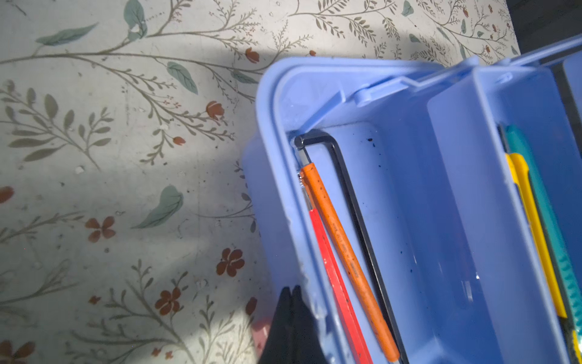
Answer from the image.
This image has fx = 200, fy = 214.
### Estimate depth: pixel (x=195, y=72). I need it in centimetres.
13.7 cm.

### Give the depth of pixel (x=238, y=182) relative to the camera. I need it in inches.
5.4 in.

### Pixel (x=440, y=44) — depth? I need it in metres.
0.291 m.

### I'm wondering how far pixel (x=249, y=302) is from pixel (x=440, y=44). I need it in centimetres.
38.4 cm.

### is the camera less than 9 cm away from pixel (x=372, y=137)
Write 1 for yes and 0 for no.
0

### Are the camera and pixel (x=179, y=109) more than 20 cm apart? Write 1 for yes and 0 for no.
0

